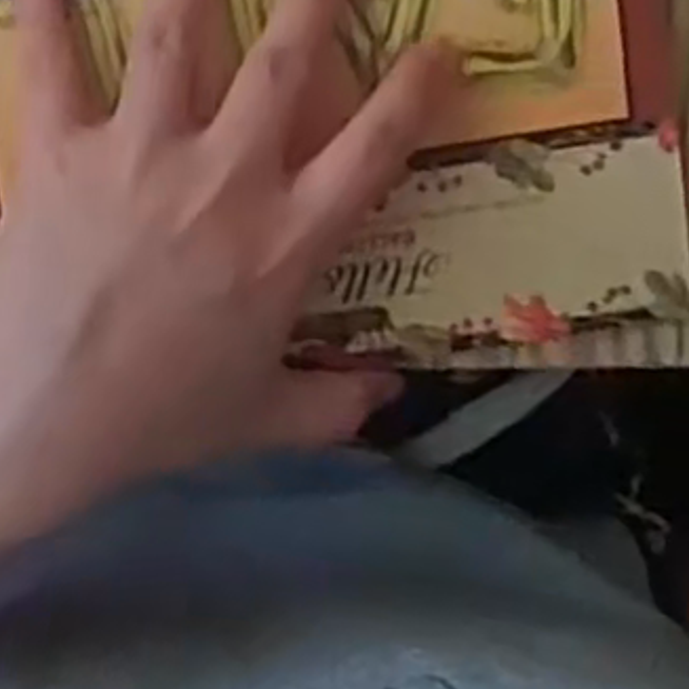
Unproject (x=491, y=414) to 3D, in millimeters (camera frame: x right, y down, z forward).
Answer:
(52, 25, 496)

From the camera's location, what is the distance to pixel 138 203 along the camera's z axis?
31.1cm

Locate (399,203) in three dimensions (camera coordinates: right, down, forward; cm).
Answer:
(1.4, -3.8, 36.2)

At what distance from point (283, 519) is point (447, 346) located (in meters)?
0.096

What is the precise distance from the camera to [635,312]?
0.378 metres

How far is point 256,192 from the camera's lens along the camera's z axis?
1.060 ft

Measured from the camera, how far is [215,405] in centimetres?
32.2

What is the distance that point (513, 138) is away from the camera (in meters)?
0.363

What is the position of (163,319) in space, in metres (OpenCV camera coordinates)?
(-0.042, -0.006, 0.309)

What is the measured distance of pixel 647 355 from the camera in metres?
0.384

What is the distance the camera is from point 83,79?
1.111ft

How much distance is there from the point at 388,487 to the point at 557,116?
14.4cm

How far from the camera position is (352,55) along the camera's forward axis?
355 millimetres

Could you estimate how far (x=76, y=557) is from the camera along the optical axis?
41.7 centimetres
